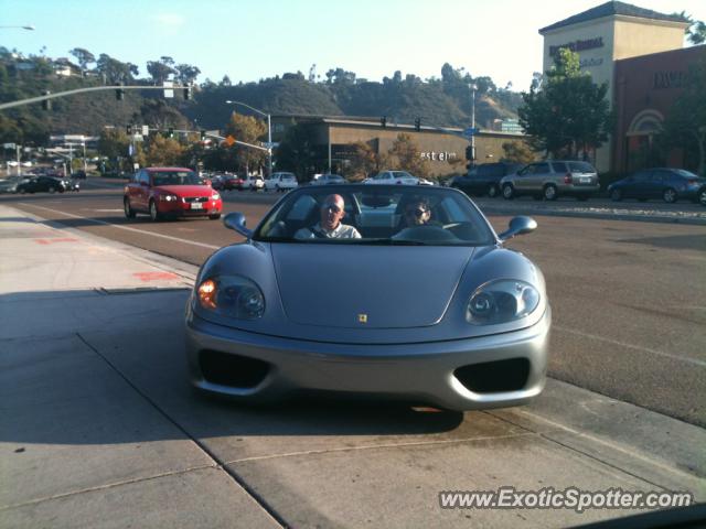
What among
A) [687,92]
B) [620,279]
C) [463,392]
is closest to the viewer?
[463,392]

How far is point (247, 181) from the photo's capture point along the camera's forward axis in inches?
2368

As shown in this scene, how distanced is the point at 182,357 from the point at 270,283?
5.28 ft

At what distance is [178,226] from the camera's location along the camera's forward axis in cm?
1802

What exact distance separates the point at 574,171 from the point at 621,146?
1833 cm

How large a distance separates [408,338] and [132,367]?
7.75ft

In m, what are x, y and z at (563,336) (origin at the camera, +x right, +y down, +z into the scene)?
(1.82, 0.63, 5.76)

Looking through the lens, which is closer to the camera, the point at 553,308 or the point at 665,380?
the point at 665,380

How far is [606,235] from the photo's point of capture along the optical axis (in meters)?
14.6

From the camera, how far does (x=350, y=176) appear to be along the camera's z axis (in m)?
61.2

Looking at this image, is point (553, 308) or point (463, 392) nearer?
point (463, 392)

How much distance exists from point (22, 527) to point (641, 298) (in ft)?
21.7

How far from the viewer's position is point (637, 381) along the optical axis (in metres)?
4.53

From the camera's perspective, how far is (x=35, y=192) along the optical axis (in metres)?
55.4

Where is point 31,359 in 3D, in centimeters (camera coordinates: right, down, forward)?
(-241, 71, 498)

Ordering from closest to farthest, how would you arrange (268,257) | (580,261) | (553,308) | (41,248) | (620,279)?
(268,257), (553,308), (620,279), (580,261), (41,248)

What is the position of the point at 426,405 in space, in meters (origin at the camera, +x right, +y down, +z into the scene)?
(0.37, 0.70, 3.33)

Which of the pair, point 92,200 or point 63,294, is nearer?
point 63,294

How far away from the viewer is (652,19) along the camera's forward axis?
47.2 m

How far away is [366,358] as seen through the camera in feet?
10.5

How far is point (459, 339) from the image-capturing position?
10.9 ft

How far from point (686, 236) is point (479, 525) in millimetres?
13315

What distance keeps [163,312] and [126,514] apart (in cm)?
404
